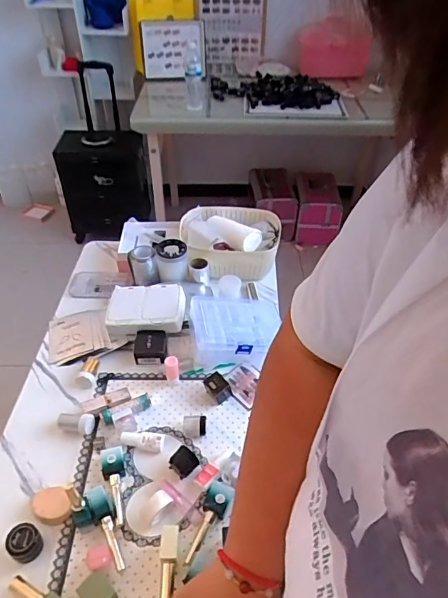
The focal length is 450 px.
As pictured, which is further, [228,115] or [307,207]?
[307,207]

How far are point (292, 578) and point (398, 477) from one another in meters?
0.216

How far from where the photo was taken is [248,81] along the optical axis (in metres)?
1.803

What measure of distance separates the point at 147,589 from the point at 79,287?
58.3 cm

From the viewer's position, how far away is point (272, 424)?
43.4cm

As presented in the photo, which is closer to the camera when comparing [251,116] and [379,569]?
[379,569]

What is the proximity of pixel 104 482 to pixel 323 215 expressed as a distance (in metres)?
1.808

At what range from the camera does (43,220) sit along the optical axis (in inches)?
97.20

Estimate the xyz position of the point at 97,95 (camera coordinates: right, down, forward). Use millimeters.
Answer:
(-623, -1003, 2216)

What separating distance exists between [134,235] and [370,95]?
1259 mm

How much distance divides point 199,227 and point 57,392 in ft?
1.405

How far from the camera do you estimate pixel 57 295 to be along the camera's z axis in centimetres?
219.5

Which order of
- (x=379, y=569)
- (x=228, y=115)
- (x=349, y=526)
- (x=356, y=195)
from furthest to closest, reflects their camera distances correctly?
(x=356, y=195) → (x=228, y=115) → (x=349, y=526) → (x=379, y=569)

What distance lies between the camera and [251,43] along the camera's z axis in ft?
6.496

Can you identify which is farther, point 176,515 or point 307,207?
point 307,207

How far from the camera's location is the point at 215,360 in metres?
0.775

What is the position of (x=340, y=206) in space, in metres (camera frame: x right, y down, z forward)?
(0.573, -0.455, 2.212)

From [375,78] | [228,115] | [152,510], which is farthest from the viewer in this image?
[375,78]

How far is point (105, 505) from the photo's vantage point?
23.33 inches

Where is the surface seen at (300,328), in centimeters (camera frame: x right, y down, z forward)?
(7.1, 2.7, 41.3)

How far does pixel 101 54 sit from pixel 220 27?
0.520 m

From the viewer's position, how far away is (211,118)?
1.616 metres

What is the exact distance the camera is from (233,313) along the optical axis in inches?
31.70
